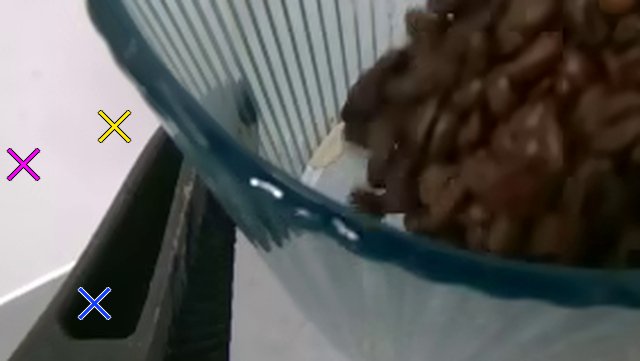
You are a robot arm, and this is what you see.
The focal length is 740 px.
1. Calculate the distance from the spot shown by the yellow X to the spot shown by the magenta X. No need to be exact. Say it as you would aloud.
seven centimetres
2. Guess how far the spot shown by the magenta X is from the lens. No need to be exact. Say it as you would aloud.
fifty centimetres
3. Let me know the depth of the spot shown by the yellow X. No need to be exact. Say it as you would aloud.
forty-eight centimetres
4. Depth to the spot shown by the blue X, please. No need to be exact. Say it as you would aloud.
nine centimetres
